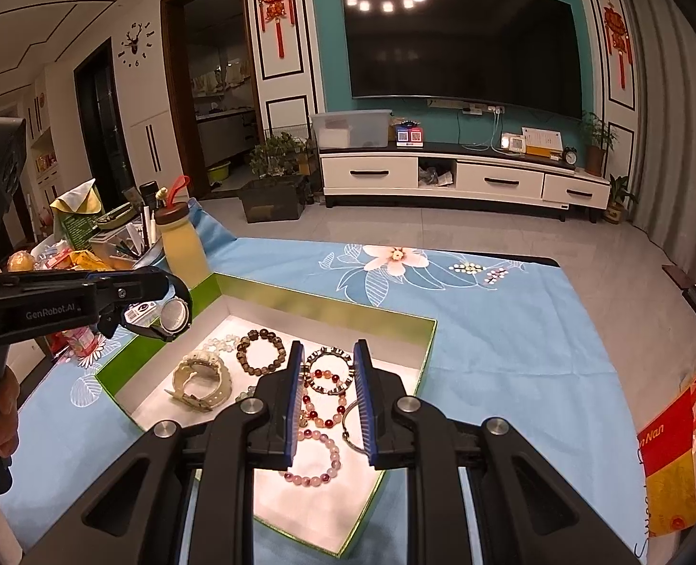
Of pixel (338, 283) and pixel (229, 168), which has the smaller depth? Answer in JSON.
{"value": "pixel (338, 283)"}
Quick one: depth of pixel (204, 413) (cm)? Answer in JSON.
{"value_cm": 25}
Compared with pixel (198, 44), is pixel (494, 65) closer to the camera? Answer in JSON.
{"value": true}
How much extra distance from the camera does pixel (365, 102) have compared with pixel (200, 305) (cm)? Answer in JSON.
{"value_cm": 139}
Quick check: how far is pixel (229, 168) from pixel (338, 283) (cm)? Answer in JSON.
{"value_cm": 329}
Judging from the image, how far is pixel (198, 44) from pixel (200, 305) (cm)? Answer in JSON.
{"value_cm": 427}
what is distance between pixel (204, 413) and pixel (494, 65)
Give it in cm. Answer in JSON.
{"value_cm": 217}
